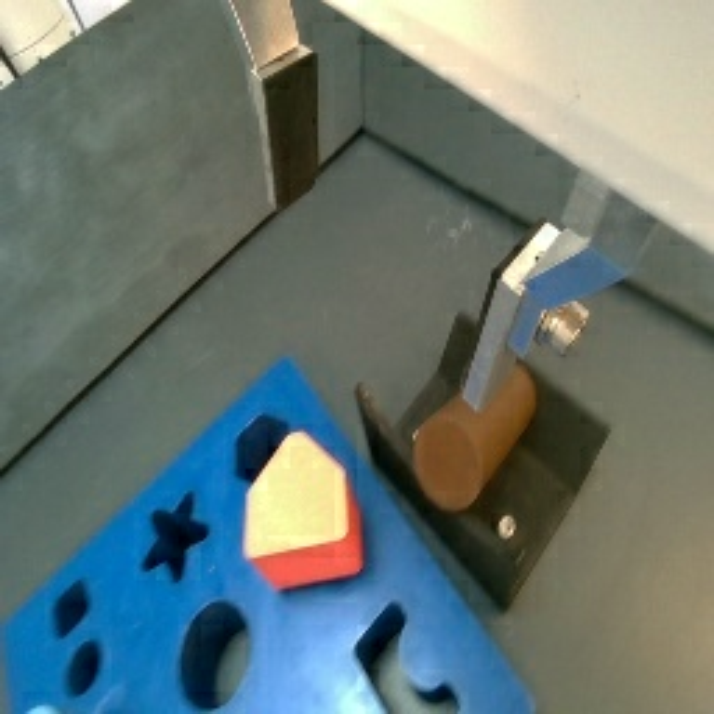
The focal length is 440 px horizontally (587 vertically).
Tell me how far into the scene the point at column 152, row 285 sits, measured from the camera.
Approximately 44.6 cm.
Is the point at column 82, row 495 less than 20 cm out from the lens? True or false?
False.
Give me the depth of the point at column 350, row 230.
Approximately 46.3 cm.
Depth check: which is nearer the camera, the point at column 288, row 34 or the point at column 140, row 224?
The point at column 288, row 34.
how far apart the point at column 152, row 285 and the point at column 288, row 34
Approximately 37.3 cm.
